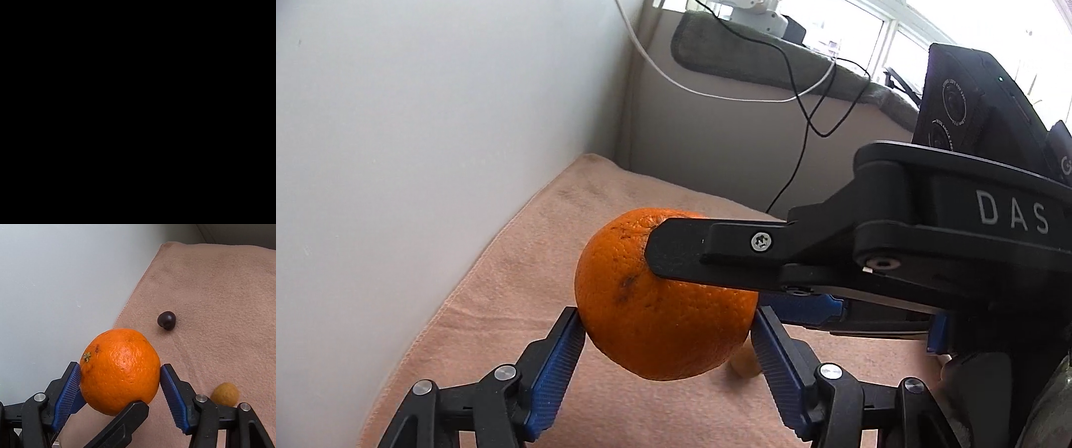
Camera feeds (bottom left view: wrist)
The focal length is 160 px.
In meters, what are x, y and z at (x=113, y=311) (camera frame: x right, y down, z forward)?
(-0.039, -0.040, 0.259)

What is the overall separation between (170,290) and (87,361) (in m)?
0.16

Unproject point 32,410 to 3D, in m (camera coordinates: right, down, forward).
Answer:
(-0.048, 0.037, 0.059)

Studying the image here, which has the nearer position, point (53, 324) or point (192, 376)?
point (192, 376)

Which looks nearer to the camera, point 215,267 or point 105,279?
point 215,267

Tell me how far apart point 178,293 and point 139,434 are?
0.617ft

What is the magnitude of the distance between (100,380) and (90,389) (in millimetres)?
12

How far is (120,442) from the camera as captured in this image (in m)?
0.08

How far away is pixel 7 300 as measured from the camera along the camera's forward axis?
5.93 inches

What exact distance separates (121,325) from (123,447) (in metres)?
0.20

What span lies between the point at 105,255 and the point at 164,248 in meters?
0.12

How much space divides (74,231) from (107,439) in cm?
23.6

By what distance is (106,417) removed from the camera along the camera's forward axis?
0.20 m

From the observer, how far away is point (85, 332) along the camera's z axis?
0.787 feet

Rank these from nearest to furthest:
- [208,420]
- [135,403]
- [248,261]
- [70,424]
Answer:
[208,420] → [135,403] → [248,261] → [70,424]

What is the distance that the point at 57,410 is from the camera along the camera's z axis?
0.218 feet

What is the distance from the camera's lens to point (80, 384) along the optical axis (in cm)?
11.4

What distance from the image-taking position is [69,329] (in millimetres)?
221

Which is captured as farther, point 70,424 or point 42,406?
point 70,424

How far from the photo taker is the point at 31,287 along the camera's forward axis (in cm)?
16.7

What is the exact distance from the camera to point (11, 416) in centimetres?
5.6

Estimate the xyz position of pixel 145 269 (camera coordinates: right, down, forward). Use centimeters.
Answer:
(1.5, -11.7, 27.1)

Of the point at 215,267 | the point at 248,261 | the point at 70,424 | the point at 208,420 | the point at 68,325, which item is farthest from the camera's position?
the point at 70,424
